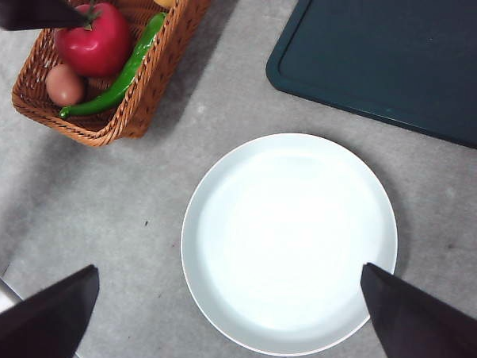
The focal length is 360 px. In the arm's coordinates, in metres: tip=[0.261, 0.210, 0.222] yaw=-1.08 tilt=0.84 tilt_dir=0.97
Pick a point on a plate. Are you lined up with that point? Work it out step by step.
Plate: pixel (288, 242)
Spot straight below the gripper: (336, 302)
Gap right in the image ≈ -0.037 m
Gap up in the image ≈ 0.050 m
Image right, in the arm's axes = (cos(yaw), sin(yaw)) = (cos(-1.08), sin(-1.08)) = (0.471, -0.882)
Image up, in the arm's axes = (-sin(yaw), cos(yaw)) = (0.882, 0.471)
Move = gap right × image right + gap up × image up = -0.037 × (0.471, -0.882) + 0.050 × (0.882, 0.471) = (0.027, 0.056) m
New position = tip + move = (0.261, 0.210) + (0.027, 0.056) = (0.288, 0.266) m
Length of the move = √(0.027² + 0.056²) = 0.062 m
Lined up (within 0.02 m)? 0.062 ≥ 0.02, so no
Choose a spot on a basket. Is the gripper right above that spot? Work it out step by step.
Basket: pixel (140, 102)
Spot straight below the gripper: (336, 302)
Gap right in the image ≈ -0.175 m
Gap up in the image ≈ 0.200 m
Image right, in the arm's axes = (cos(yaw), sin(yaw)) = (cos(-1.08), sin(-1.08)) = (0.471, -0.882)
Image up, in the arm's axes = (-sin(yaw), cos(yaw)) = (0.882, 0.471)
Move = gap right × image right + gap up × image up = -0.175 × (0.471, -0.882) + 0.200 × (0.882, 0.471) = (0.094, 0.249) m
New position = tip + move = (0.261, 0.210) + (0.094, 0.249) = (0.355, 0.459) m
Length of the move = √(0.094² + 0.249²) = 0.266 m
Lined up (within 0.02 m)? 0.266 ≥ 0.02, so no
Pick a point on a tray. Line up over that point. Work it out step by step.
Tray: pixel (383, 63)
Spot straight below the gripper: (336, 302)
Gap right in the image ≈ 0.060 m
Gap up in the image ≈ 0.201 m
Image right, in the arm's axes = (cos(yaw), sin(yaw)) = (cos(-1.08), sin(-1.08)) = (0.471, -0.882)
Image up, in the arm's axes = (-sin(yaw), cos(yaw)) = (0.882, 0.471)
Move = gap right × image right + gap up × image up = 0.060 × (0.471, -0.882) + 0.201 × (0.882, 0.471) = (0.206, 0.042) m
New position = tip + move = (0.261, 0.210) + (0.206, 0.042) = (0.467, 0.252) m
Length of the move = √(0.206² + 0.042²) = 0.210 m
Lined up to begin with (within 0.02 m)? 0.210 ≥ 0.02, so no
